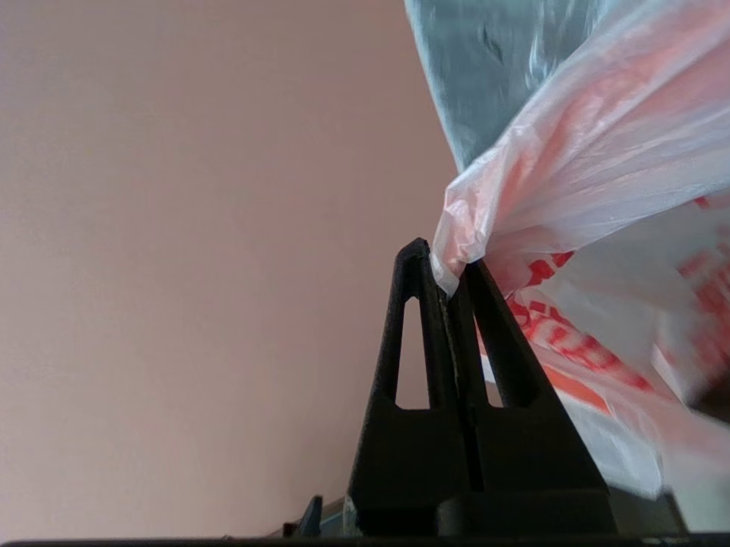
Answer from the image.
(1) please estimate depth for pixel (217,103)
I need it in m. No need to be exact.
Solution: 0.73
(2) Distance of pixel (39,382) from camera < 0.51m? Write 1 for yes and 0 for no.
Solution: 0
